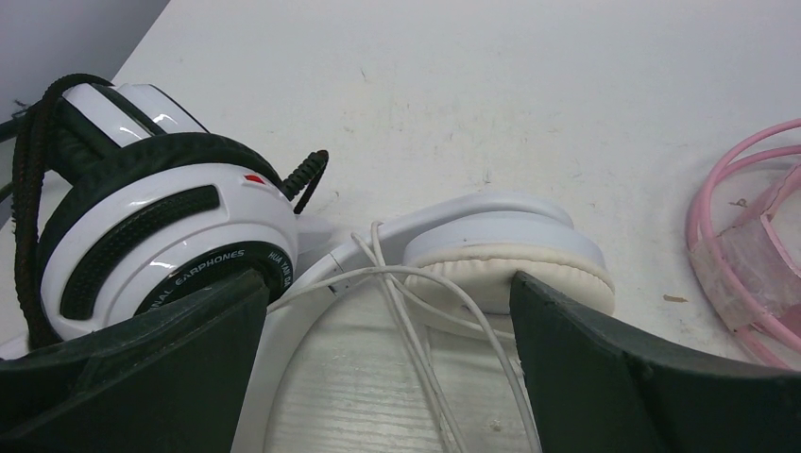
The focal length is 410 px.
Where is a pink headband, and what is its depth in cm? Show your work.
Position in the image: (746, 269)
Edges: (687, 243), (781, 243)
Apparent span = 781 − 687 = 94 px
Physical span ≈ 4.7 cm
Depth = focal length × physical span / apparent span = 410 × 4.7 / 94 = 20.5 cm
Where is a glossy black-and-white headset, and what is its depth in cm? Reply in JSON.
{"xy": [174, 216], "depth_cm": 13.3}
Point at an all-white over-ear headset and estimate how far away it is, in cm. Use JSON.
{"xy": [490, 235], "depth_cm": 14.8}
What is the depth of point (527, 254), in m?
0.14
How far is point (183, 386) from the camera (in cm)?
9.4
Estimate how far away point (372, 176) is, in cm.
26.6
